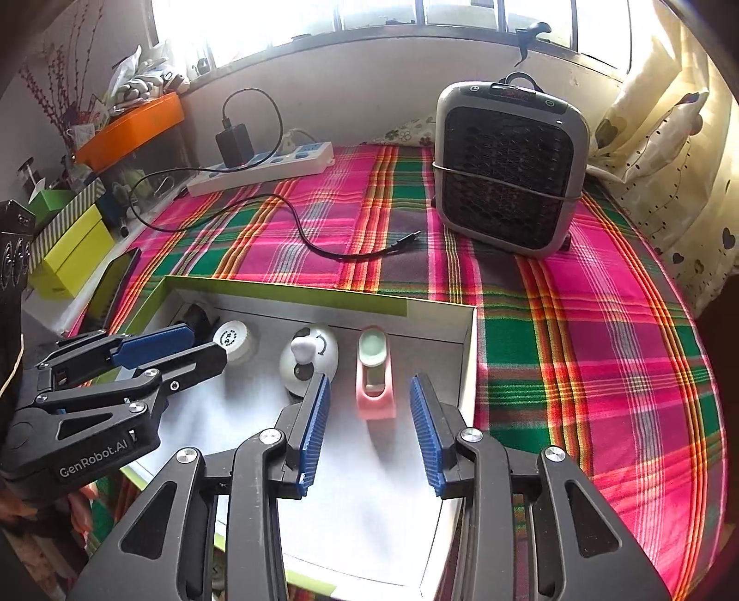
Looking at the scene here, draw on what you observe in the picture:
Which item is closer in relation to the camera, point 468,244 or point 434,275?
point 434,275

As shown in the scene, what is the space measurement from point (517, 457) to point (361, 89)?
0.523m

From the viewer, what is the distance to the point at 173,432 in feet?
0.476

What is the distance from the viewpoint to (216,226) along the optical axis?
12.02 inches

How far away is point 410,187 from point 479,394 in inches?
9.65

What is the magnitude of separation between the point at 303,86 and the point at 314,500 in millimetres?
569

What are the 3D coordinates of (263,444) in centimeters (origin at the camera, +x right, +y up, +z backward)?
(-3.0, -3.9, -7.3)

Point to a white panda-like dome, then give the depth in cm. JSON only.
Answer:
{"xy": [308, 363], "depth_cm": 14.7}

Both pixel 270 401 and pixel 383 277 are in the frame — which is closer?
pixel 270 401

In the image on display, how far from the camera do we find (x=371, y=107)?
39.7cm

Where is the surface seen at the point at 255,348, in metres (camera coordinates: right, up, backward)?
(-0.075, -0.026, -0.179)

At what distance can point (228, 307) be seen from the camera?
19.8 centimetres

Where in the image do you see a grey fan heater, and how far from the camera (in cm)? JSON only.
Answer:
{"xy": [511, 169], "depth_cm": 16.1}

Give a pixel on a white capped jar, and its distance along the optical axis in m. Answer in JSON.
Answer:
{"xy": [232, 341], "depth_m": 0.166}

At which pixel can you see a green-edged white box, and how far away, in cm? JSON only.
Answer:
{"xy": [287, 289], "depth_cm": 16.6}

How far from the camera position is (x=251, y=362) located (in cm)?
17.5

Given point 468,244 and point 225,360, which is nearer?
point 225,360

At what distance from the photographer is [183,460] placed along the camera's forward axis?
61 mm

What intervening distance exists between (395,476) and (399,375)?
0.057 metres

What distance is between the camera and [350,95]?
386mm

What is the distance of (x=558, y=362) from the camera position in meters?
0.149
